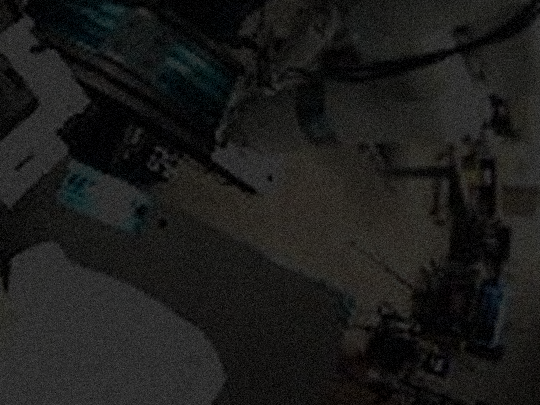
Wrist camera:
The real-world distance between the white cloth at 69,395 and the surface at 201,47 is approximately 52.1 centimetres.
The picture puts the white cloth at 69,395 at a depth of 19.7 centimetres.
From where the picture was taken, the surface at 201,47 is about 44.1 centimetres away.
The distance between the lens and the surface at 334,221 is 204.4 centimetres.
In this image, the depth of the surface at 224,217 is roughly 135.4 centimetres.
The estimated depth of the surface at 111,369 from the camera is 23.4 centimetres.
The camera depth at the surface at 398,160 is 282.4 centimetres.
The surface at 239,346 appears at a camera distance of 38.7 centimetres.
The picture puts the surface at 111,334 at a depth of 23.7 centimetres.
